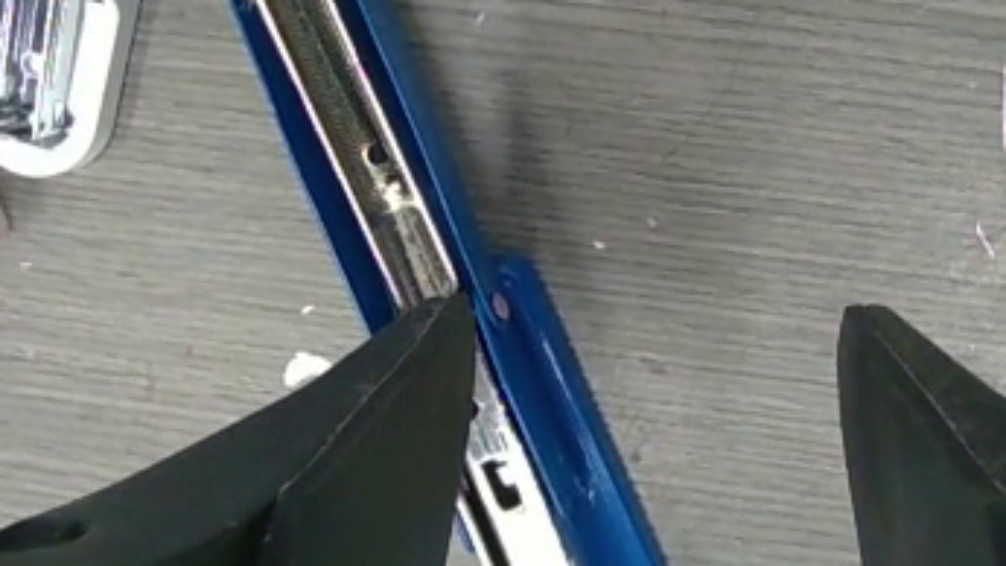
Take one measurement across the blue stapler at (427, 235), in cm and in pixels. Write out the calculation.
Real size ≈ 2.6 cm
Edge pixels: (346, 272), (473, 215)
Apparent size = sqrt((473 - 346)^2 + (272 - 215)^2) = 139 px
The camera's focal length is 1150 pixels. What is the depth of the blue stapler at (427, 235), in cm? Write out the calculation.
Depth = focal length * real size / apparent size = 1150 * 2.6 / 139 = 21.5 cm
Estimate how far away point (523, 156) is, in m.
0.232
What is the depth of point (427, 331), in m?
0.130
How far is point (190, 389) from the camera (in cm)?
24.2
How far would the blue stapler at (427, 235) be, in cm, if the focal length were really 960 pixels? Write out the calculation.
Depth = focal length * real size / apparent size = 960 * 2.6 / 139 = 18.0 cm
